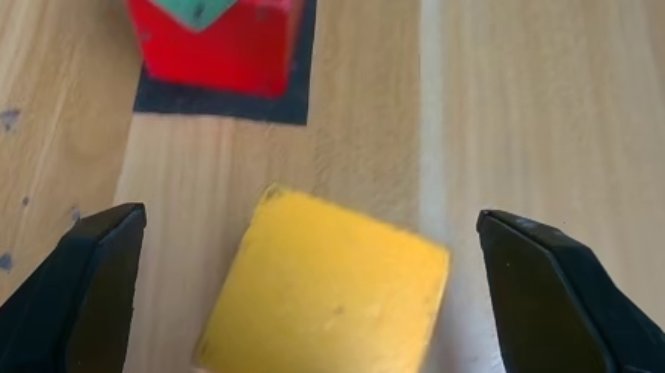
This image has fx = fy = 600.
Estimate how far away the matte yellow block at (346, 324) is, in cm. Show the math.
Actual span ≈ 3.8 cm
Edge pixels: (229, 276), (423, 357)
Apparent span = √((423 - 229)² + (357 - 276)²) = 210 px
Depth = focal length × actual span / apparent span = 600 × 3.8 / 210 = 10.9 cm
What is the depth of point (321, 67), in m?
0.177
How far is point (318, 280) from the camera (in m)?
0.112
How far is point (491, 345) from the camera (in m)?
0.145
